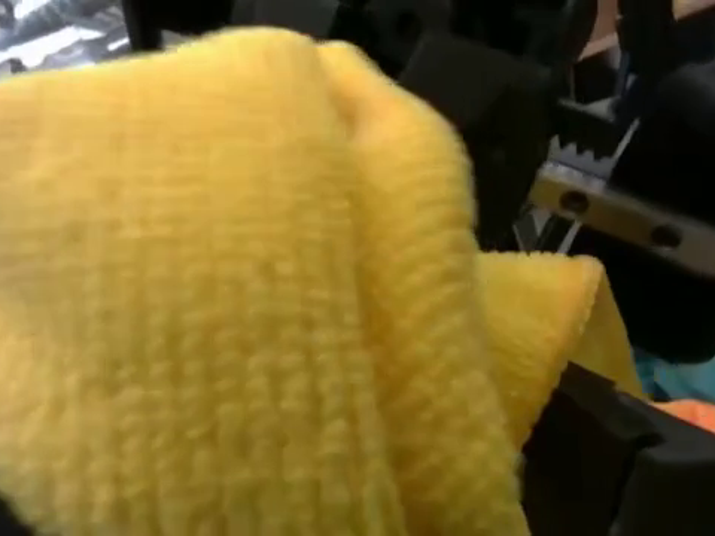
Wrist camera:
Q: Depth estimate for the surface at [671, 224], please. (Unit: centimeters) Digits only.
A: 11.7
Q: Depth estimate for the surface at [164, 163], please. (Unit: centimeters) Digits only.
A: 5.5
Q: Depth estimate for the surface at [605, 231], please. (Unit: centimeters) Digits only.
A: 12.6
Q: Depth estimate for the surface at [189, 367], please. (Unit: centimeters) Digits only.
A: 4.9
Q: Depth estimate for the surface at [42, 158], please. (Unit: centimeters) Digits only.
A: 5.3
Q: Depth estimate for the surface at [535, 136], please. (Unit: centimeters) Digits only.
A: 11.5
